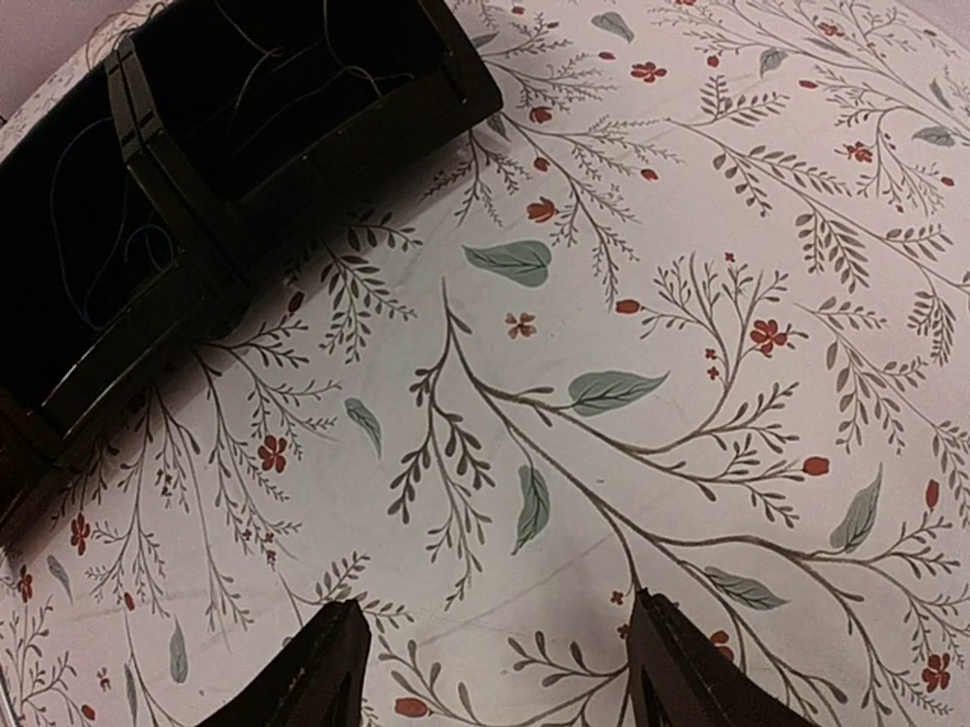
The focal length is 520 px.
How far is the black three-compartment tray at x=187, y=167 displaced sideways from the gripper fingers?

Left 10.4 centimeters

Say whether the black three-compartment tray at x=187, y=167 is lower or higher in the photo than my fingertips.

Higher

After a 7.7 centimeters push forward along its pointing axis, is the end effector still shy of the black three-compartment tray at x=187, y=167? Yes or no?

Yes

